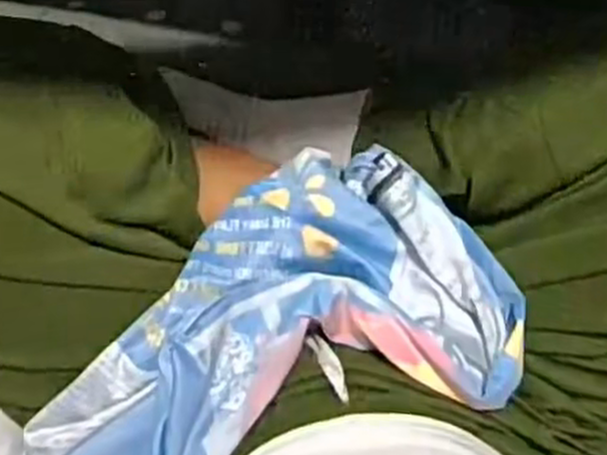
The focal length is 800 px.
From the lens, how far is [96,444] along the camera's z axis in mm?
482

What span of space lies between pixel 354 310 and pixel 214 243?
0.320 feet

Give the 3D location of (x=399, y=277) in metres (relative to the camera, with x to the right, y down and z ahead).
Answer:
(0.064, 0.033, 0.536)

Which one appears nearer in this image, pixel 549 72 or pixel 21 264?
pixel 21 264

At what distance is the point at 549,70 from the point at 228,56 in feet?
0.711

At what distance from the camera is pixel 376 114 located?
0.556m

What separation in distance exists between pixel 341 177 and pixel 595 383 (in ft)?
0.679

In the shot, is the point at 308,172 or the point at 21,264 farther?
the point at 308,172

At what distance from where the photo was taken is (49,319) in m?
0.515

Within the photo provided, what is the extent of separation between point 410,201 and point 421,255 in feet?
0.120

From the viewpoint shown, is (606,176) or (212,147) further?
(212,147)

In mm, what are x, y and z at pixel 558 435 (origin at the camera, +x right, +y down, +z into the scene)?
(164, 134, 531)

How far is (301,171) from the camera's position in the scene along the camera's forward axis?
52.3 cm

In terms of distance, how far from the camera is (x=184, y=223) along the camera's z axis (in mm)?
504

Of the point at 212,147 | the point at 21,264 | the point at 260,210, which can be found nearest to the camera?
the point at 21,264

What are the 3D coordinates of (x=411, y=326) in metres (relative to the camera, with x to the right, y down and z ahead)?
(0.067, 0.061, 0.502)

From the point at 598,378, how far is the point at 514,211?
0.117 metres

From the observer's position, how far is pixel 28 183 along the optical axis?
1.406 ft

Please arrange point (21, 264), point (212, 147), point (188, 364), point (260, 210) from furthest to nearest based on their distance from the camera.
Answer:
1. point (212, 147)
2. point (260, 210)
3. point (188, 364)
4. point (21, 264)

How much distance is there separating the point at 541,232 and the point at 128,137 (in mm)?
258

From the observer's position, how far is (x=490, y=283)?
50.5 cm

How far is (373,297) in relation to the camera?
505mm

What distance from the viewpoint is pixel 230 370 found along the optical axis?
0.498 m
